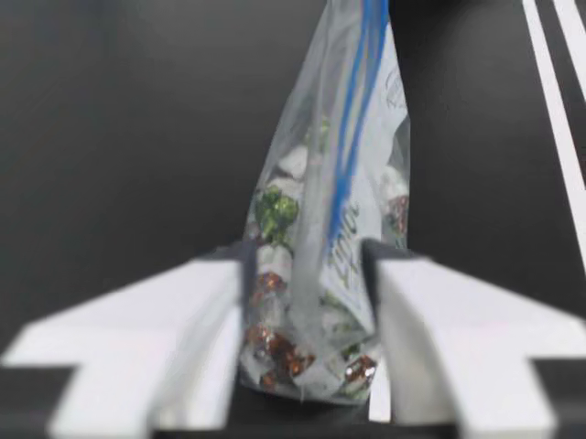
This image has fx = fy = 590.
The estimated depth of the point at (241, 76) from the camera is 40.8 centimetres.
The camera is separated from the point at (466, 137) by 38.0 centimetres.
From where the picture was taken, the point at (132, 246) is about 30.7 centimetres away.
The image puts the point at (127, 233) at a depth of 31.3 centimetres.
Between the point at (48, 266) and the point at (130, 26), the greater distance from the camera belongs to the point at (130, 26).
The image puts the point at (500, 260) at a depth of 31.6 centimetres.
